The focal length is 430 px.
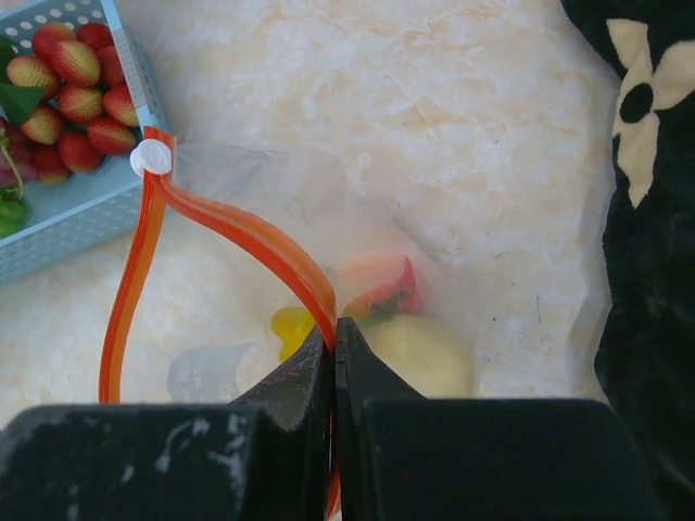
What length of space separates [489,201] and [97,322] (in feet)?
1.27

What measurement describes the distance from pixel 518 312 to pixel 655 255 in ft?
0.36

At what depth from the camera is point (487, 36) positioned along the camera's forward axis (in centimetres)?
41.7

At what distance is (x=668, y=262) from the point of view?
29.1 cm

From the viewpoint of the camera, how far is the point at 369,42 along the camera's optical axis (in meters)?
0.43

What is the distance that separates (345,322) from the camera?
0.13 meters

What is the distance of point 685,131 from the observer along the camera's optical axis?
0.923ft

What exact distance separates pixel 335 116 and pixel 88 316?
1.007 ft

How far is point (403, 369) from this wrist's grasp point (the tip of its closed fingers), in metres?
0.15

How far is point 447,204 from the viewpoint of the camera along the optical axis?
39.1cm

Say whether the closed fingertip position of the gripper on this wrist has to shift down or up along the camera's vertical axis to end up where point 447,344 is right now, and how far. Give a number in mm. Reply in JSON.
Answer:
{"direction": "down", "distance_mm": 36}

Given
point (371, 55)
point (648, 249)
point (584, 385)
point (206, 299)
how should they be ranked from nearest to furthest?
point (648, 249), point (584, 385), point (206, 299), point (371, 55)

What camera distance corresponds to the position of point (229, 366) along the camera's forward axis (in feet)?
1.26

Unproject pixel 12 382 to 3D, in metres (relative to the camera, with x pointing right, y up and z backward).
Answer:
(-0.319, -0.113, -0.401)

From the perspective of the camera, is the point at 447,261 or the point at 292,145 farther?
the point at 292,145

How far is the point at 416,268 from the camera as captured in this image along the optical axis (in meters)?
0.37

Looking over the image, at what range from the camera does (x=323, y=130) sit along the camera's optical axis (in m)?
0.42

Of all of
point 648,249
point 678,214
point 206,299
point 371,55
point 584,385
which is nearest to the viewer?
point 678,214

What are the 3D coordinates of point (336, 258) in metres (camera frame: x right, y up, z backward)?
(-0.010, 0.004, -0.372)

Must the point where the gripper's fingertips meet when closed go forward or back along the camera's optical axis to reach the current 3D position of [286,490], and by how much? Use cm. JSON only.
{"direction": "back", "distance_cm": 10.6}

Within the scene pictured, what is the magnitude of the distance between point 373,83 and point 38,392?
1.435ft

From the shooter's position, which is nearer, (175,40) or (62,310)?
(62,310)

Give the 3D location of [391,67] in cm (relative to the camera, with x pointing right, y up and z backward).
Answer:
(4.4, 19.5, -42.1)

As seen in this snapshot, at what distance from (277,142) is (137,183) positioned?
0.14 metres

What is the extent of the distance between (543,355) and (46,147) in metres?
0.49

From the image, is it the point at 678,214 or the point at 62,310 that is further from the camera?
the point at 62,310

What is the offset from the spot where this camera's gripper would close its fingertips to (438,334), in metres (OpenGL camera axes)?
(0.068, -0.030, -0.150)
